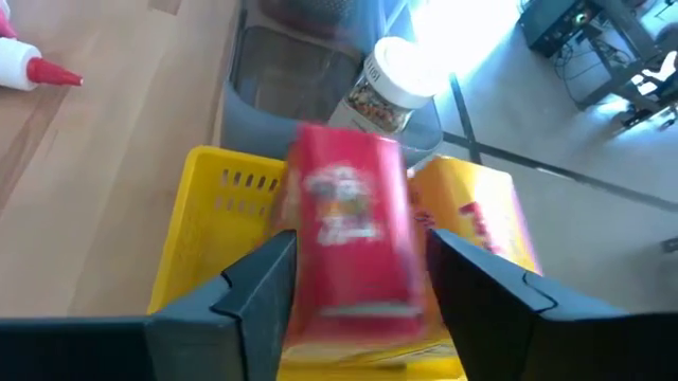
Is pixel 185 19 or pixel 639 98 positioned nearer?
pixel 185 19

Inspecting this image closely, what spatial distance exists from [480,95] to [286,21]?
6.931ft

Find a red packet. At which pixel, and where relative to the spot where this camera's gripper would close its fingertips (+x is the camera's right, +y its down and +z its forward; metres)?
(350, 238), offset (-0.007, -0.003, -0.005)

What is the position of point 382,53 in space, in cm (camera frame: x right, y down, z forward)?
(2.6, -7.5, 19.1)

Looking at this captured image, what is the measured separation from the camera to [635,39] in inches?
97.22

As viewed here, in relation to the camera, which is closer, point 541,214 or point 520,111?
point 541,214

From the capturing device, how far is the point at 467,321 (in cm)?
8.3

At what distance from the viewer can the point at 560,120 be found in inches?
96.57

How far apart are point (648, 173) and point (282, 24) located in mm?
3318

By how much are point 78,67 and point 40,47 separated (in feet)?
0.09

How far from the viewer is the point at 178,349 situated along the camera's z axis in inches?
1.52

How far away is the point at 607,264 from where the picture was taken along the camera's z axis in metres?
1.81

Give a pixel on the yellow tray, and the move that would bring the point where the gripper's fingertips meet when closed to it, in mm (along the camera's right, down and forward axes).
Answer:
[207, 216], offset (-90, -1, 101)

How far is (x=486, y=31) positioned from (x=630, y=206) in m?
1.64

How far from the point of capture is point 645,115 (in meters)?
2.81

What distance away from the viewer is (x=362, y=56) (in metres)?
0.36

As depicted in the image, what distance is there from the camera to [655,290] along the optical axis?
1.86m

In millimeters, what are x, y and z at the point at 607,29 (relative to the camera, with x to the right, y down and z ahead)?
(2191, -1283, 2750)

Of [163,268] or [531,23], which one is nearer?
[163,268]
